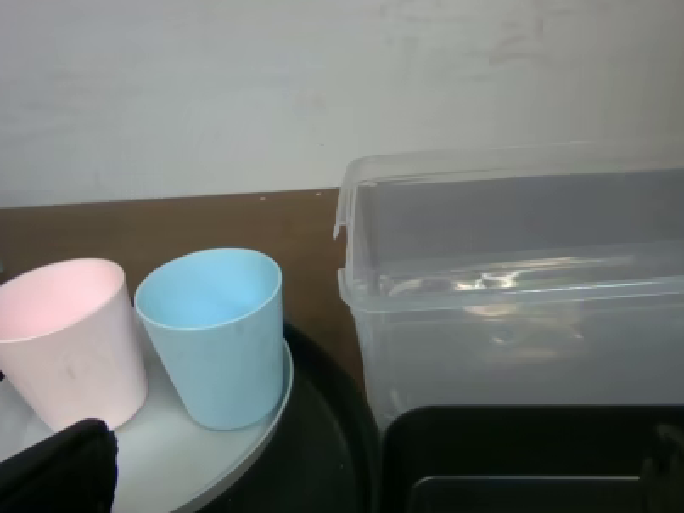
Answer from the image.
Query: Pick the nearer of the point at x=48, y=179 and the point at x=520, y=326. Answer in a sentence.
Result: The point at x=520, y=326 is closer.
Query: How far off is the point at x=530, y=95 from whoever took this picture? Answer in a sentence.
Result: The point at x=530, y=95 sits about 22.1 in away.
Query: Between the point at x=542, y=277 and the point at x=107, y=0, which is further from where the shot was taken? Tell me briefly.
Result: Looks like the point at x=107, y=0.
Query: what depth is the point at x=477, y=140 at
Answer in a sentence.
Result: The camera is 23.3 in from the point at x=477, y=140.
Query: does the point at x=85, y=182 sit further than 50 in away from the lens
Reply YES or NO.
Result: NO
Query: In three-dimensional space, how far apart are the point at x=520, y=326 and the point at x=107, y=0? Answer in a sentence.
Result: The distance is about 20.4 in.
